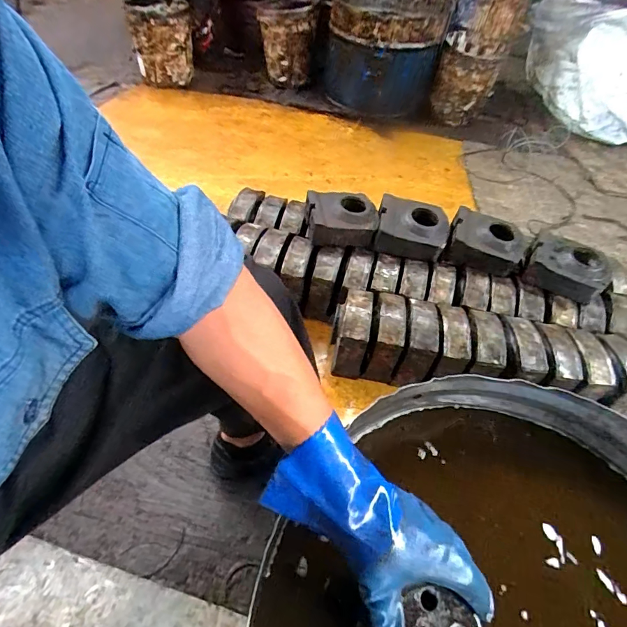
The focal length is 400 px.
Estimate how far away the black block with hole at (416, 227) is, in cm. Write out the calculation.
Edge pixels: (379, 222), (447, 238)
Real span: about 19.4 cm
Span in the image = sqrt((447 - 379)^2 + (238 - 222)^2) = 70 px
Distance from the camera = focal length * real span / span in the image = 400 * 19.4 / 70 = 110.9 cm
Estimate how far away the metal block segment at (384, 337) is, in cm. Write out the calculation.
Edge pixels: (396, 294), (379, 382)
Real span: about 22.1 cm
Span in the image = sqrt((396 - 379)^2 + (382 - 294)^2) = 90 px
Distance from the camera = focal length * real span / span in the image = 400 * 22.1 / 90 = 98.2 cm
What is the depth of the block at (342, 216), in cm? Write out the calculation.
Edge pixels: (307, 219), (378, 219)
Real span: about 19.5 cm
Span in the image = 378 - 307 = 71 px
Distance from the camera = focal length * real span / span in the image = 400 * 19.5 / 71 = 109.9 cm
